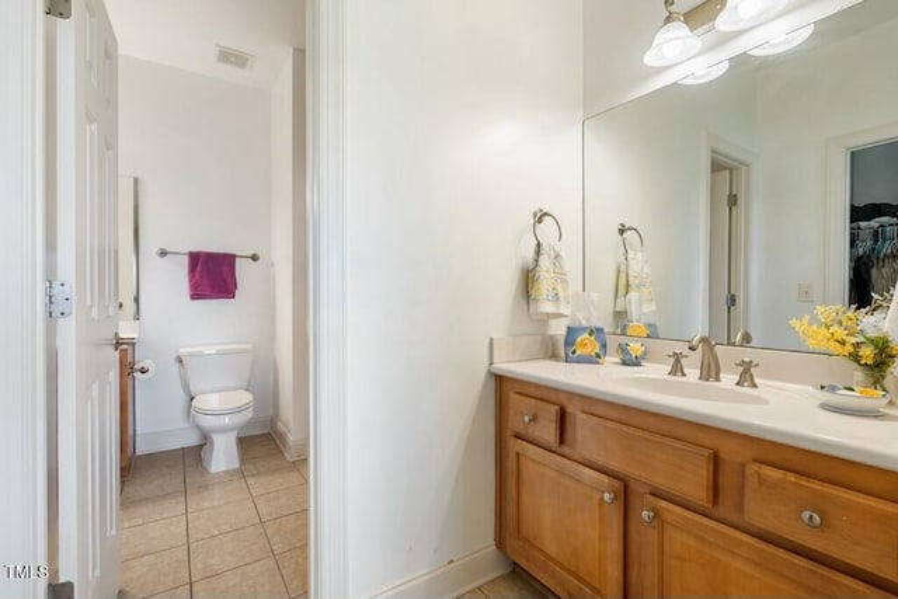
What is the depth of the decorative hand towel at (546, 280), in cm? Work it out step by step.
Opposite edges: (548, 242), (548, 318)
Real size ≈ 29.8 cm
Size in the image = 318 - 242 = 76 px
Focal length ≈ 410 px
Distance = focal length * real size / size in the image = 410 * 29.8 / 76 = 160.8 cm
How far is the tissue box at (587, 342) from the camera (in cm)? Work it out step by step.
Opposite edges: (563, 344), (606, 344)
Real size ≈ 17.1 cm
Size in the image = 606 - 563 = 43 px
Distance = focal length * real size / size in the image = 410 * 17.1 / 43 = 163.0 cm
